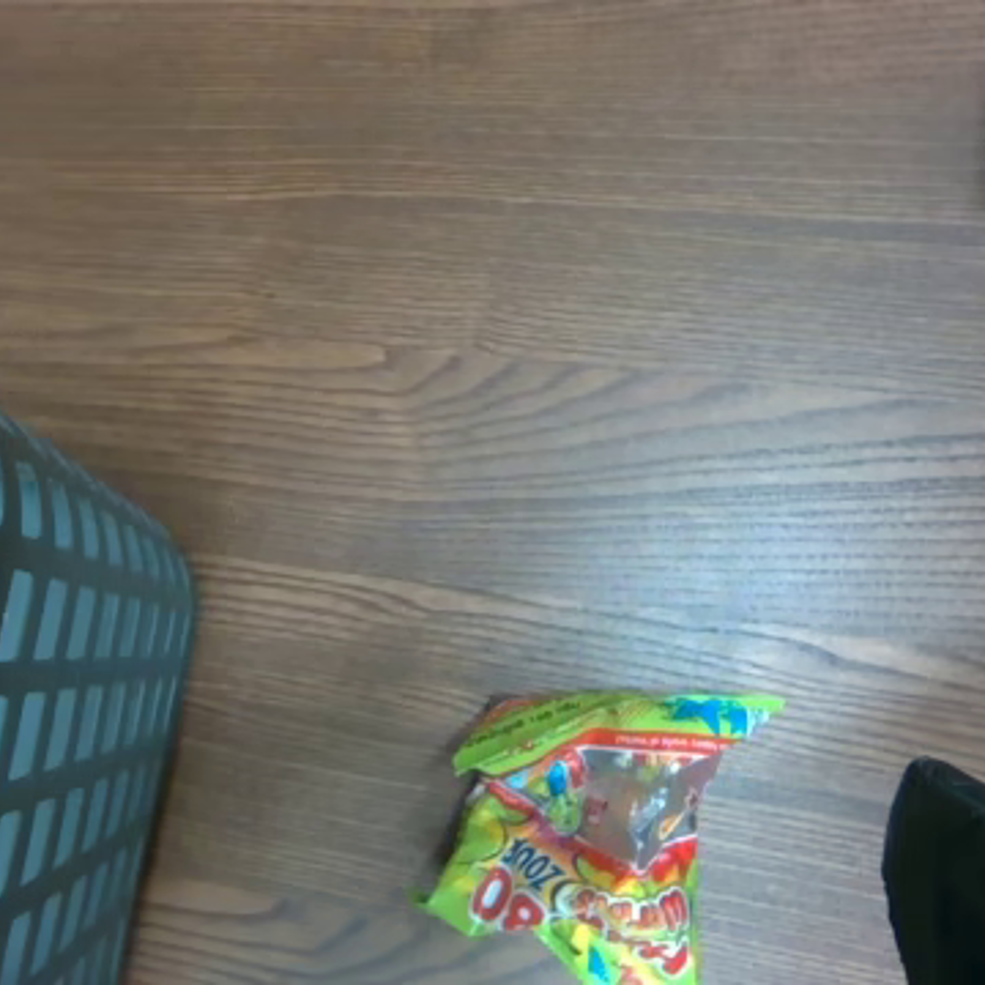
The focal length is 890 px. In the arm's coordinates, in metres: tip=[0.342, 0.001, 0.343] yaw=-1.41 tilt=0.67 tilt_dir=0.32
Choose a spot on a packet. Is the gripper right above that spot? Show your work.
Packet: at (575, 857)
Where the gripper would land: (491, 711)
Gap right in the image ≈ 0.038 m
Gap up in the image ≈ -0.061 m
Image right, in the arm's axes = (cos(yaw), sin(yaw)) = (cos(-1.41), sin(-1.41)) = (0.160, -0.987)
Image up, in the arm's axes = (-sin(yaw), cos(yaw)) = (0.987, 0.160)
Move = gap right × image right + gap up × image up = 0.038 × (0.160, -0.987) + (-0.061) × (0.987, 0.160) = (-0.054, -0.047) m
New position = tip + move = (0.342, 0.001) + (-0.054, -0.047) = (0.288, -0.046) m
Distance to move = √((-0.054)² + (-0.047)²) = 0.072 m
Lined up (within 0.02 m)? 0.072 ≥ 0.02, so no
